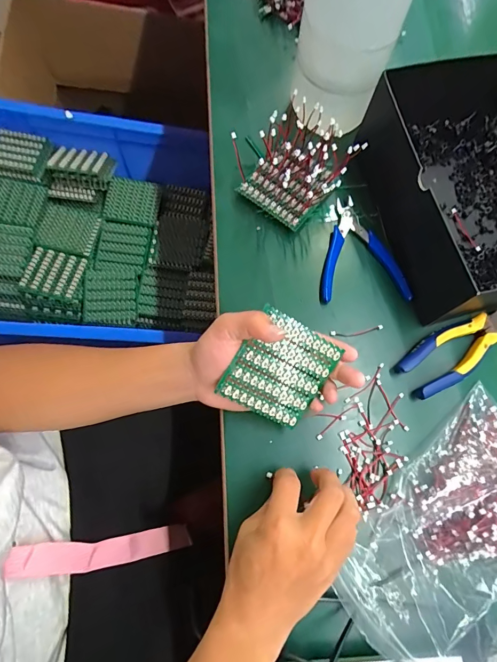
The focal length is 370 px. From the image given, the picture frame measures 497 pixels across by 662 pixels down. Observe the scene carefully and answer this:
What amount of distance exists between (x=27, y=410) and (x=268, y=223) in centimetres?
30.4

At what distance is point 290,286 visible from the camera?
0.403 meters

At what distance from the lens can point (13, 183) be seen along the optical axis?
2.213 feet

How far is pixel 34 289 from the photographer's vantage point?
0.619 metres

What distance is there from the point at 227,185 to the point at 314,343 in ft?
0.724

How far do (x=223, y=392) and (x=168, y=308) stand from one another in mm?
352

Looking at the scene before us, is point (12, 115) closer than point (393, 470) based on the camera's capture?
No

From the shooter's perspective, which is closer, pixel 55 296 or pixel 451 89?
pixel 451 89

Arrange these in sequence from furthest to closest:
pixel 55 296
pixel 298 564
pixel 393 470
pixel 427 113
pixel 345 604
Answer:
pixel 55 296, pixel 427 113, pixel 393 470, pixel 345 604, pixel 298 564

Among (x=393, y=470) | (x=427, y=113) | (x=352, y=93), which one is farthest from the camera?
(x=427, y=113)

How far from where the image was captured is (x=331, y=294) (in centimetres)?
38.4

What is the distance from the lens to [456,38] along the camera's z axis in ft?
1.882

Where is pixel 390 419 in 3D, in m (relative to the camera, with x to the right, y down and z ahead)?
(0.145, 0.091, 0.351)

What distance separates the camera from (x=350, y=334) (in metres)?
0.379

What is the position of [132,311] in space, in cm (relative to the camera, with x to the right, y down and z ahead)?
(-18.7, -2.8, 62.6)

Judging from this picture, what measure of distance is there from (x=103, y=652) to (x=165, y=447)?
236mm

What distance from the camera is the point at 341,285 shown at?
1.286 feet

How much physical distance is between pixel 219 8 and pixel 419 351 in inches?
19.56

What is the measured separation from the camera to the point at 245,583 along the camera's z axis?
0.251m

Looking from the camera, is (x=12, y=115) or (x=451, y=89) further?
(x=12, y=115)

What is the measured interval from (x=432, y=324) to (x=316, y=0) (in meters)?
0.313

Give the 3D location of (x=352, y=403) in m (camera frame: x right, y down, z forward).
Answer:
(0.106, 0.074, 0.354)

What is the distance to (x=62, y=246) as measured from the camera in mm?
647
